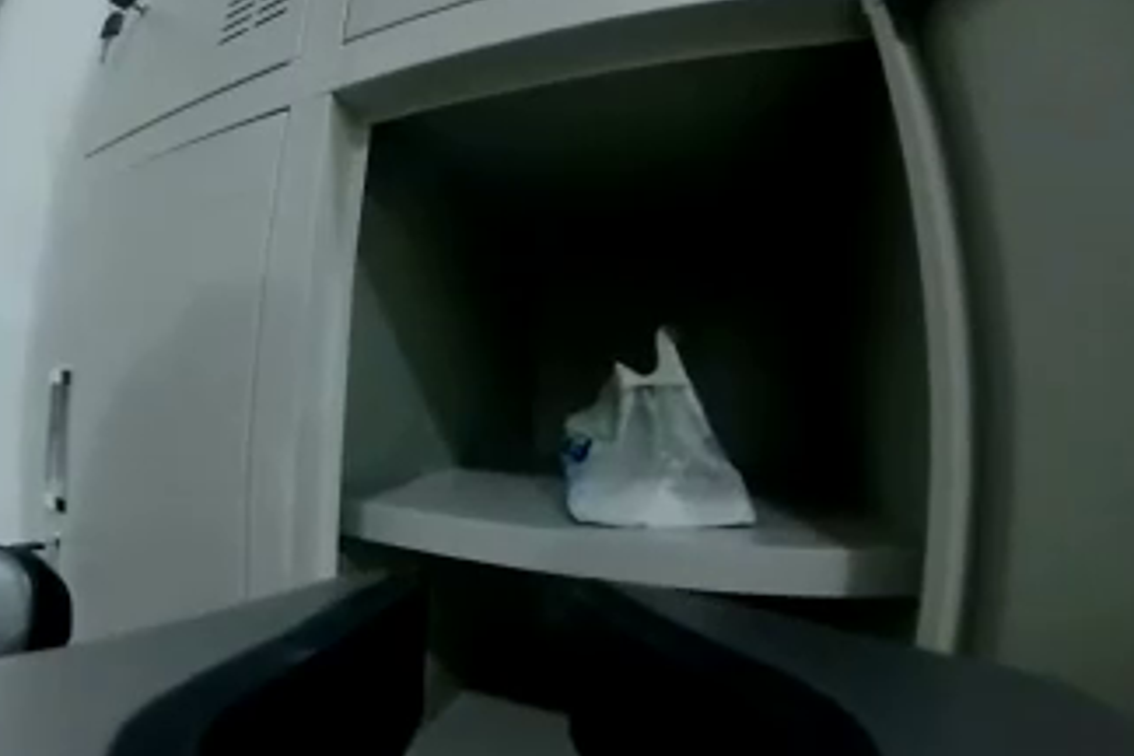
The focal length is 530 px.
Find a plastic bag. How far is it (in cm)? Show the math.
Pixel: (652, 446)
Edges: (564, 496), (709, 425)
Size in the image = √((709 - 564)² + (496 - 425)²) = 161 px
Actual size ≈ 7.7 cm
Depth = focal length × actual size / size in the image = 530 × 7.7 / 161 = 25.3 cm
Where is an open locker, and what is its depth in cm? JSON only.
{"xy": [981, 309], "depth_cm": 12.8}
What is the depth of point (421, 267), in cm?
38.5
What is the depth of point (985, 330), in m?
0.126
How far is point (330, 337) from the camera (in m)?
0.247
